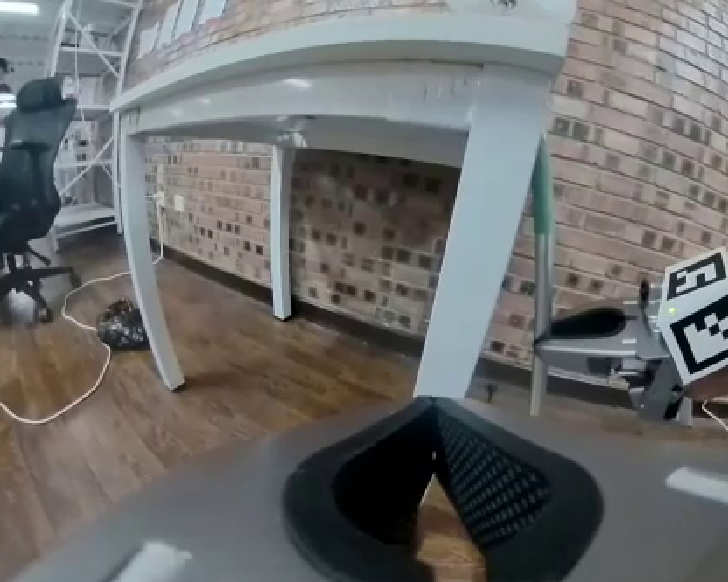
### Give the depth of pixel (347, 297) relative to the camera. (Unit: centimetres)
About 101.6 cm from the camera.

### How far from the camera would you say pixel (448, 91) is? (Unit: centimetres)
Looks like 15.1 cm.

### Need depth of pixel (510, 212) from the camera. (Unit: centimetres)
15.9 cm from the camera.

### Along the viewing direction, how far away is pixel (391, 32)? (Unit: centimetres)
Approximately 13.1 cm.

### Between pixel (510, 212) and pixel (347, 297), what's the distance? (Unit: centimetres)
87.6 cm

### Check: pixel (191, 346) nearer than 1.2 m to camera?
yes

